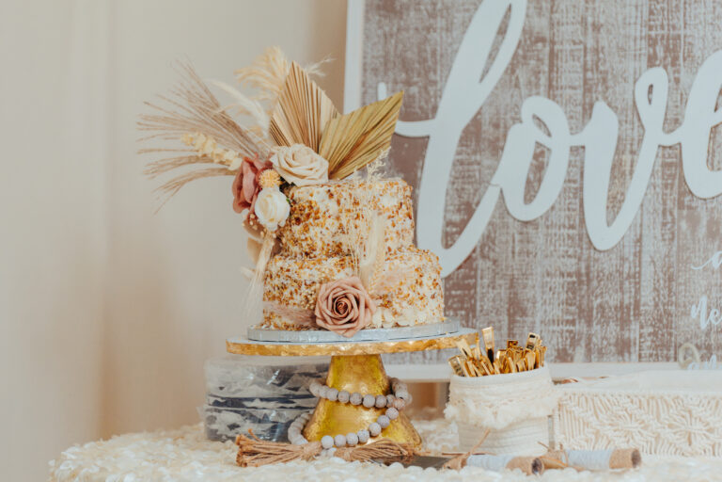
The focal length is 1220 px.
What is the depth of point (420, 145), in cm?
180.9
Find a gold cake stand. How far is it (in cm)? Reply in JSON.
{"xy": [353, 378], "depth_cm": 148.1}
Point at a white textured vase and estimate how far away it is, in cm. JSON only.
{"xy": [503, 411], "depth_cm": 133.5}
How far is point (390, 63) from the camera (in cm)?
182.2
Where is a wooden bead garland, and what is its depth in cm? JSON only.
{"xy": [353, 399], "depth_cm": 146.0}
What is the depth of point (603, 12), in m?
1.781
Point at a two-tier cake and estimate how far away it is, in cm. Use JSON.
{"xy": [306, 199], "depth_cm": 147.4}
